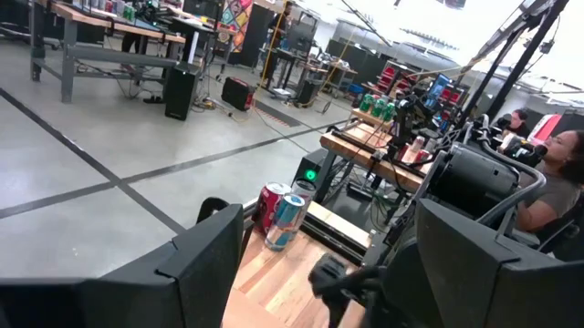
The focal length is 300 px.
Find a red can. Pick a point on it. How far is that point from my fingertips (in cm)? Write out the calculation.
Where the fingertips would meet: pixel (321, 218), depth ≈ 11.0 cm
Red can: pixel (272, 192), depth ≈ 69.8 cm
Ahead = object depth − fingertip depth = 69.8 − 11.0 = 58.8 cm
Right of the fingertips ≈ -6.1 cm
Down from the fingertips ≈ 4.3 cm
Total distance = √(ahead² + right² + down²) = √(58.8² + (-6.1)² + 4.3²) = 59.3 cm
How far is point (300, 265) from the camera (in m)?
0.695
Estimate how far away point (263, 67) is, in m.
5.975
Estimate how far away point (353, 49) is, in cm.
561.8
